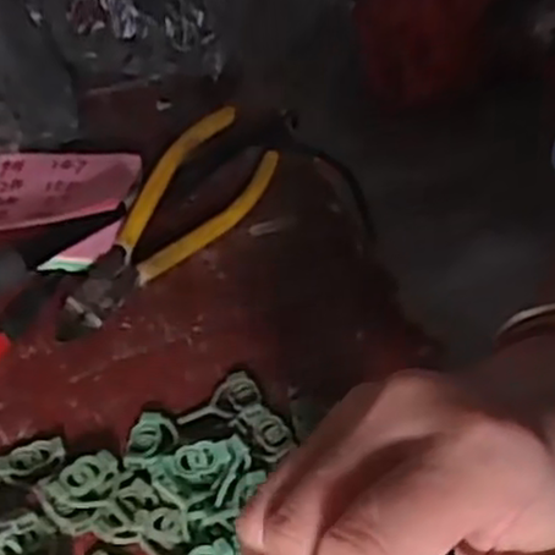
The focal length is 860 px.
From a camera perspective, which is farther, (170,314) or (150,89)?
(150,89)

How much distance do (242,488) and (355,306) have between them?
0.403ft

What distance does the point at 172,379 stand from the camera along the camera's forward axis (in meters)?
0.384

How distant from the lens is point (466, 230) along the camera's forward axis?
1548 millimetres

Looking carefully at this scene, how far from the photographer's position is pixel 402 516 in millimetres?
184

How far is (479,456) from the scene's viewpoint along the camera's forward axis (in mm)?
194

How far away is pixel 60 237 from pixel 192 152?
9.1 cm

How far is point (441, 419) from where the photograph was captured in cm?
20.3

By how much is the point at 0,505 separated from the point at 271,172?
0.730ft

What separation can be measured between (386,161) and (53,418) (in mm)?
1408

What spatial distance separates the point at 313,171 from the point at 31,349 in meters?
0.177

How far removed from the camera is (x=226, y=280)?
0.429 metres

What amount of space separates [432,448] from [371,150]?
5.119 feet

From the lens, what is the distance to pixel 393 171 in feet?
5.625

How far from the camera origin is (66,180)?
18.02 inches

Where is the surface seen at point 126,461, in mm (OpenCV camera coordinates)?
(-61, 75, 347)

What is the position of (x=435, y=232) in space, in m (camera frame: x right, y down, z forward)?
(0.285, -0.075, 1.564)

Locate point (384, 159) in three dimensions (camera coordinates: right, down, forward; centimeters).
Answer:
(20.9, -22.1, 171.8)

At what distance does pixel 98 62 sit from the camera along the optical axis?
527 mm
